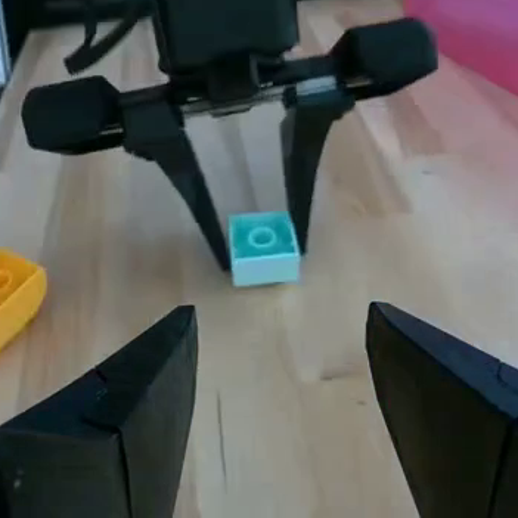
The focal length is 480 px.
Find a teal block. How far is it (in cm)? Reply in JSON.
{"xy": [261, 251], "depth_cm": 22.8}
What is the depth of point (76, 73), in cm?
41.3
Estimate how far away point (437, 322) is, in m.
0.223
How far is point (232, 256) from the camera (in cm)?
22.6
